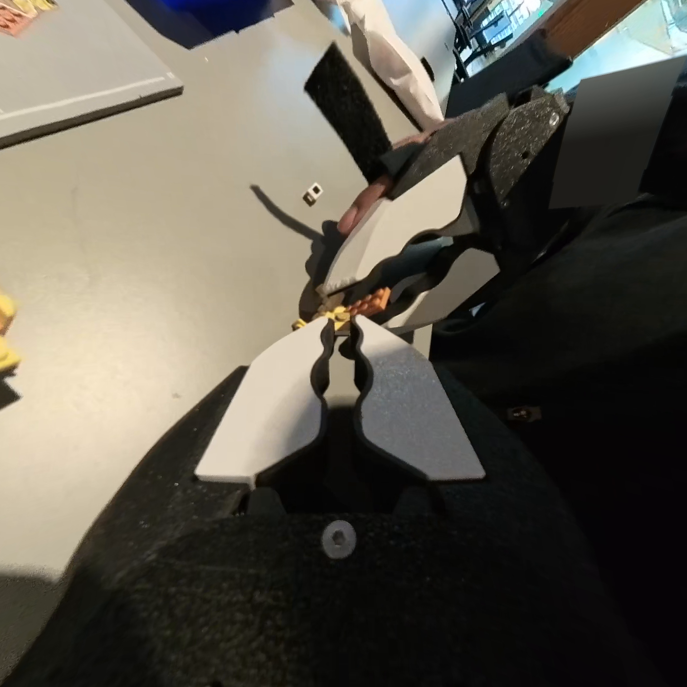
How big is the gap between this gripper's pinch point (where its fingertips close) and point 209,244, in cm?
7.9

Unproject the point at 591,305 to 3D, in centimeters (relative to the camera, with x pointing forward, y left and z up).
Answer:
(21.5, -18.5, 2.8)

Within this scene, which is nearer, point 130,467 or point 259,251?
point 130,467

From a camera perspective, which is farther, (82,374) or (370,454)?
(82,374)

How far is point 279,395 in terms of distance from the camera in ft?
0.273

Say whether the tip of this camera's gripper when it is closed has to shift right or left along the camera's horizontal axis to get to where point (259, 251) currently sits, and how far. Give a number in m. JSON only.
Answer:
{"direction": "left", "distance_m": 0.049}

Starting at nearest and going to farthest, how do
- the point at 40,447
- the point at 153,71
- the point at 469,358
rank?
the point at 40,447 → the point at 153,71 → the point at 469,358

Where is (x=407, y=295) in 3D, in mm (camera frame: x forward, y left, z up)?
(171, -38, 29)

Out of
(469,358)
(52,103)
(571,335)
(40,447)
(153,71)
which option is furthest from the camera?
(469,358)

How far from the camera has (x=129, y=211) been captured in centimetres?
12.7

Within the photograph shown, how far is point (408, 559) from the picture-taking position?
0.047 m

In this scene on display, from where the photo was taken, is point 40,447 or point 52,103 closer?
point 40,447

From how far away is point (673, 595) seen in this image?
0.478 feet

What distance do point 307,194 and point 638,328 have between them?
0.793 feet

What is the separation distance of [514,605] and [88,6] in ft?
0.884

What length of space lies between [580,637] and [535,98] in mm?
200

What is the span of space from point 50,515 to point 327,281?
0.134m

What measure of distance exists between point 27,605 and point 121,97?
0.197m

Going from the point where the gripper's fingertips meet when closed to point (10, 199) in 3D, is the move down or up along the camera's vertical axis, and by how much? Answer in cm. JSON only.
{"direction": "up", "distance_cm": 4.0}

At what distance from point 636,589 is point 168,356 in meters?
0.267

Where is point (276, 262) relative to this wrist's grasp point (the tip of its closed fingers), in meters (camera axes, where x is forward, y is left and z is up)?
(0.032, 0.040, 0.039)

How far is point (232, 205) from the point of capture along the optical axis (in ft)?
0.544

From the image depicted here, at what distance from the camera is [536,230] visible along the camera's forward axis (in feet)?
0.538

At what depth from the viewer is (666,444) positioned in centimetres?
16.5

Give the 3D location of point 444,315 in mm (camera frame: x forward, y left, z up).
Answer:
(173, -61, 17)

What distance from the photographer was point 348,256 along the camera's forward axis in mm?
149

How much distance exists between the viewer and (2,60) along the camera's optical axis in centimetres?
11.0
